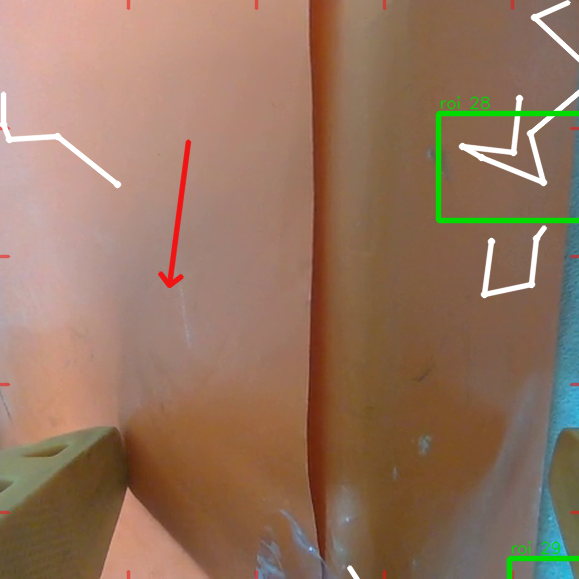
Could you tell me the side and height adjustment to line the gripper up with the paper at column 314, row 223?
0.1 inches left and 1.9 inches up, roughly.
